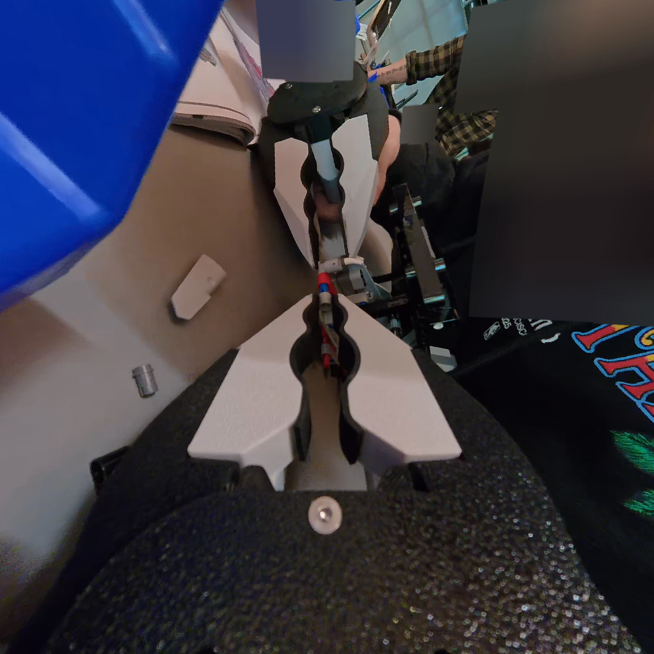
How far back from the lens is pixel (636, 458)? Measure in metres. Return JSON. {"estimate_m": 0.155}
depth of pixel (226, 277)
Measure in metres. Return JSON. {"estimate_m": 0.146}
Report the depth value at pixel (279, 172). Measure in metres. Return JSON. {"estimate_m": 0.184}
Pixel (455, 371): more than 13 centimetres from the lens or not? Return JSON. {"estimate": true}
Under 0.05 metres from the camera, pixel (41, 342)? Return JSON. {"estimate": false}
